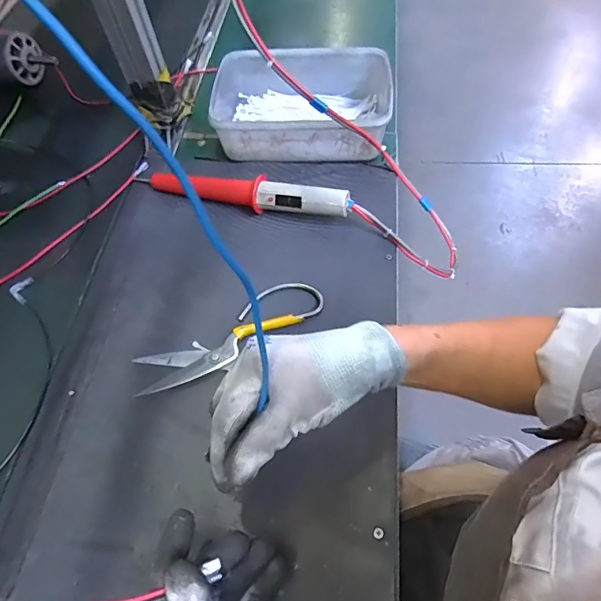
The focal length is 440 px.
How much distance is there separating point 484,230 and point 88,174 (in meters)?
1.189

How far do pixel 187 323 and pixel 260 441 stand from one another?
0.217 metres

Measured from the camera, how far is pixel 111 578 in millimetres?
345

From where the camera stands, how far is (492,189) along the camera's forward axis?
4.869 ft

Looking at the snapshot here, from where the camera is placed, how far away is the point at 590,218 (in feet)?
4.520

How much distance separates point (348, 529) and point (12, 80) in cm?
81.9

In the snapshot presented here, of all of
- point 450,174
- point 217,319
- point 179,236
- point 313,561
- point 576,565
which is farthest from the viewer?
point 450,174

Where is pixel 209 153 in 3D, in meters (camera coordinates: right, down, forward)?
(-0.123, -0.200, 0.598)

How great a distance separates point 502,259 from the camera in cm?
135.5

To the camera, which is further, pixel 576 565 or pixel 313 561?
pixel 313 561

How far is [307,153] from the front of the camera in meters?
0.559

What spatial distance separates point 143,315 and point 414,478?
32.9cm

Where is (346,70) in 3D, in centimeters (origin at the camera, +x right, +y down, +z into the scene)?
(6.4, -31.8, 61.1)

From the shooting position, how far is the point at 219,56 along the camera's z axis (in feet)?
2.498

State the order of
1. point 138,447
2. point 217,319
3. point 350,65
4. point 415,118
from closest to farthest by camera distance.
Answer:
1. point 138,447
2. point 217,319
3. point 350,65
4. point 415,118

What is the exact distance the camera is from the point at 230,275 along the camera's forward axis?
1.584ft

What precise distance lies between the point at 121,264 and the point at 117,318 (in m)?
0.071

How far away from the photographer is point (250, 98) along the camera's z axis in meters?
0.649

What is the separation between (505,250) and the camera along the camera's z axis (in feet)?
4.475

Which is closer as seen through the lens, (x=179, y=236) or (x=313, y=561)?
(x=313, y=561)

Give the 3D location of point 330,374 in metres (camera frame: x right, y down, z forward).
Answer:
(0.019, 0.047, 0.281)

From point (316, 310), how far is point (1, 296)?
357mm

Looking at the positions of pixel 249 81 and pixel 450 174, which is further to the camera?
pixel 450 174
